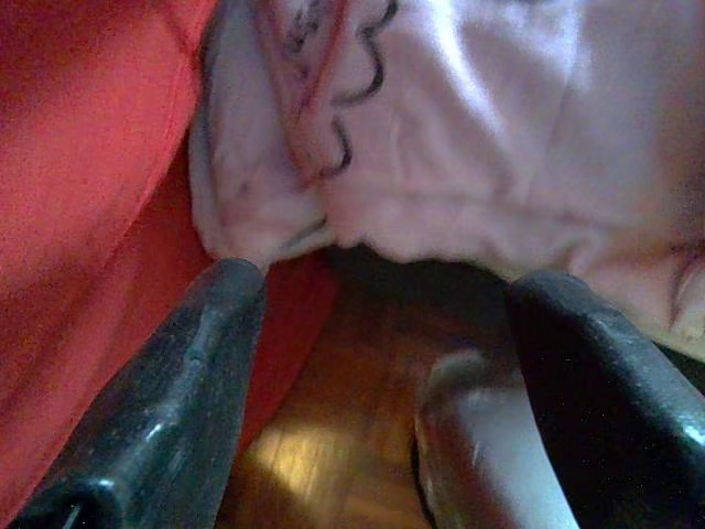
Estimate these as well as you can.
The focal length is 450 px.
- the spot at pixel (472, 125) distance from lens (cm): 19.0
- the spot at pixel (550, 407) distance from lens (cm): 8.2
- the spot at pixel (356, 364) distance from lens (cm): 57.7
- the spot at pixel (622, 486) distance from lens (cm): 6.2
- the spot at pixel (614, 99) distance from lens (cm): 17.0
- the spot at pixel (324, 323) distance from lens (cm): 58.8
